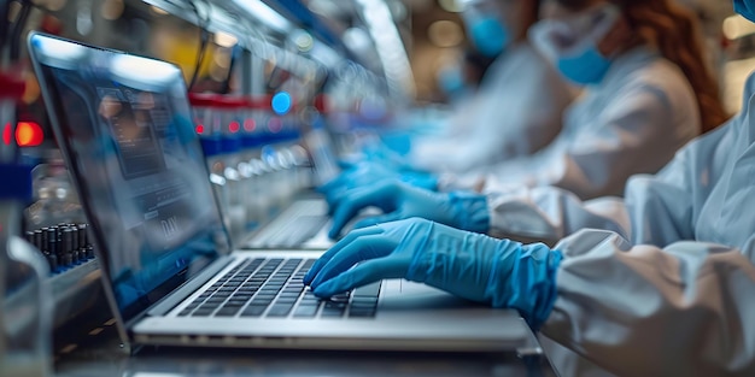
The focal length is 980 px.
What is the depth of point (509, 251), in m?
0.82
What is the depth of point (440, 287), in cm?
78.2
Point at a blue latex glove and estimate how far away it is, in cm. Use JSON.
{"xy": [444, 266], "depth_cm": 77.4}
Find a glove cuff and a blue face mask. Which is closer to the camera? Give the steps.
Glove cuff: pixel (528, 283), depth ≈ 79.4 cm
Blue face mask: pixel (584, 66), depth ≈ 161.7 cm
Compare the depths: 79.4 < 161.7
Closer to the camera: glove cuff
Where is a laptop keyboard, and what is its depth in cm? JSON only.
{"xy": [277, 294], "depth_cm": 79.0}
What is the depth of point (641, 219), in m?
1.08
